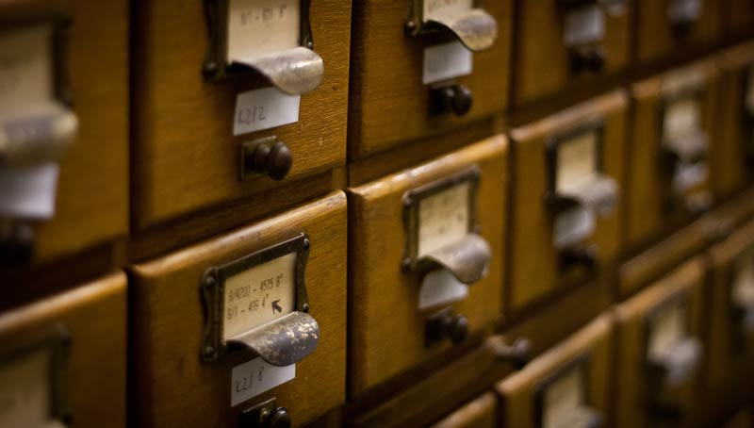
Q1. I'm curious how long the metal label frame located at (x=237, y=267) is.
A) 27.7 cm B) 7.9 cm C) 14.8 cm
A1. B)

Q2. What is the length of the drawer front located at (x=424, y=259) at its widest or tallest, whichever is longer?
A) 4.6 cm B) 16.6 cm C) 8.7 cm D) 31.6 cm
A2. B)

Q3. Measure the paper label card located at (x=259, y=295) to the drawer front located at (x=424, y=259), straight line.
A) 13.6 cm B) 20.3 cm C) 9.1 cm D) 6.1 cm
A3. A)

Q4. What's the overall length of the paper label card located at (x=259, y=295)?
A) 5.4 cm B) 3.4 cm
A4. A)

